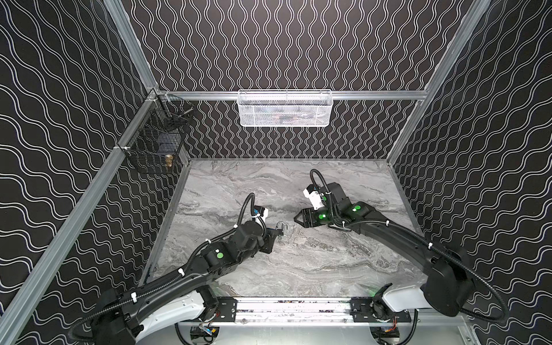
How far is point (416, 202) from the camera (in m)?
1.031
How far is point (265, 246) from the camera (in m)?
0.674
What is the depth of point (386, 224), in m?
0.526
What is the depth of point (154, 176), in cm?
96.1
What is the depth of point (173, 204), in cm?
109.4
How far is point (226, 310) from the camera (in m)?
0.753
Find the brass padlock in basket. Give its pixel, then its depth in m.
(169, 157), 0.828 m
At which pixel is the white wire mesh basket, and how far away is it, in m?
(285, 104), 0.602 m
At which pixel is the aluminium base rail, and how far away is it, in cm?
(249, 310), 77.0 cm
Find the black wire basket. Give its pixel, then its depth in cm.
(161, 127), 101.5 cm
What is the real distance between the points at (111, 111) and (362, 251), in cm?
106.2
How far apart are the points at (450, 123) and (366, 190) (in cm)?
43.4
